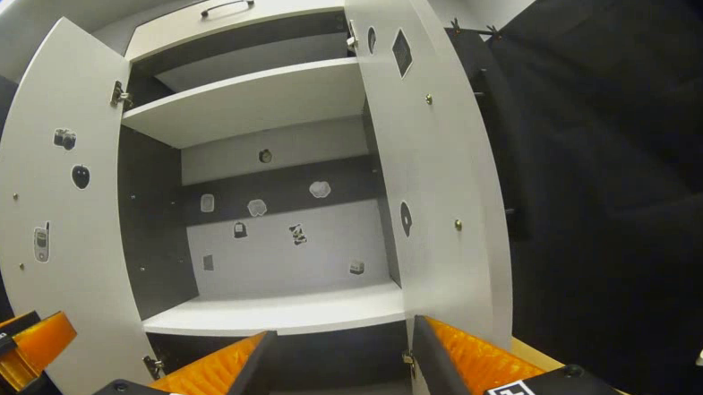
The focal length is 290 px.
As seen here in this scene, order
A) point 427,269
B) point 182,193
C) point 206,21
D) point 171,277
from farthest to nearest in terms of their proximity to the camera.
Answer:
1. point 182,193
2. point 171,277
3. point 206,21
4. point 427,269

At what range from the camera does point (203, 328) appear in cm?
35.7

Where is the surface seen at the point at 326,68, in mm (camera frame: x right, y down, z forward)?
(-36, -223, 393)

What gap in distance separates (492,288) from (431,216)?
9.5 cm

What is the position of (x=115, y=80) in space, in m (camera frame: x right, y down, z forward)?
(-0.422, -0.249, 0.341)

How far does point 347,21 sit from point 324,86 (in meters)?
0.162

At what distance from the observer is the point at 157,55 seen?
0.400 m

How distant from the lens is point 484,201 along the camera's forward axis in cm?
14.5

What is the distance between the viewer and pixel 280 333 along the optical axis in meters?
0.363

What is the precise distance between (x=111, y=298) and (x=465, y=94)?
1.714ft

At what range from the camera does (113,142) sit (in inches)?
14.02

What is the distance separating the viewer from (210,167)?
0.654m

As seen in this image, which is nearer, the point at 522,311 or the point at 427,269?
the point at 427,269

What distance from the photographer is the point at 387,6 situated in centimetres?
21.0

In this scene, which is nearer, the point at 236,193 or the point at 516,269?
the point at 236,193

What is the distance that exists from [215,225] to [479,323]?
2.118ft

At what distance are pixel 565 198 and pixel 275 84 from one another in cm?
96.6

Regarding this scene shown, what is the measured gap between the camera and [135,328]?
330 mm

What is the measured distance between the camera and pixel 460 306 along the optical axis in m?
0.180

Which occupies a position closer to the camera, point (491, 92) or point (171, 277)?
point (171, 277)

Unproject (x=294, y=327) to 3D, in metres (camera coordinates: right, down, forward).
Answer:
(-0.081, 0.212, 0.366)

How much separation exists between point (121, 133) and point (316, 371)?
0.680 metres

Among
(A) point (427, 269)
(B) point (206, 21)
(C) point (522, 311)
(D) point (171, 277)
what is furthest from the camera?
(C) point (522, 311)
